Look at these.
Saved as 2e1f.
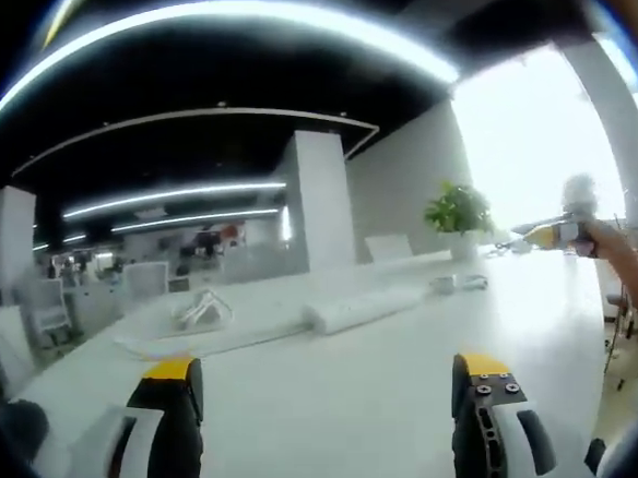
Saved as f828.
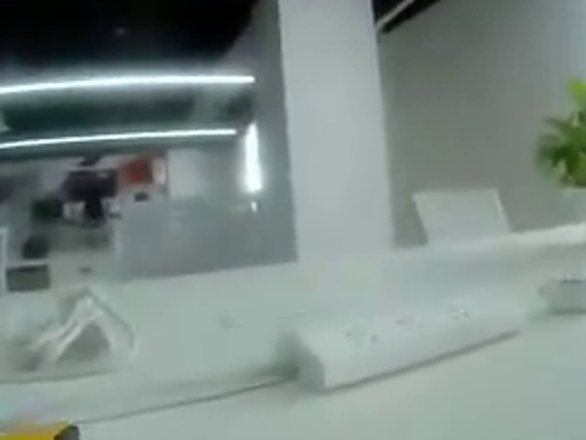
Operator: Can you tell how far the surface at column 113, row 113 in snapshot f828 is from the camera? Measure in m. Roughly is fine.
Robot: 4.5 meters
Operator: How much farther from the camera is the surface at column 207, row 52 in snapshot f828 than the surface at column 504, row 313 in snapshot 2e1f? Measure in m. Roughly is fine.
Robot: 4.2 meters
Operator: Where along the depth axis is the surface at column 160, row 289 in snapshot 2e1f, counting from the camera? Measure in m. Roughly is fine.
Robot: 1.5 meters
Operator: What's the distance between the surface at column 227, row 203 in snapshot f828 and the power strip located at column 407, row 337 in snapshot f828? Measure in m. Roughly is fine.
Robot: 1.2 meters
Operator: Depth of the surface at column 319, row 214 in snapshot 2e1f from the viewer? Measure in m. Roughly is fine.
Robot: 3.6 meters
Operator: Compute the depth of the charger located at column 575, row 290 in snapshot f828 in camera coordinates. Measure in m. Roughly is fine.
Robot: 0.4 meters
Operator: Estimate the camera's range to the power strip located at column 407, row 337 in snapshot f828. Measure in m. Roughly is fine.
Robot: 0.3 meters
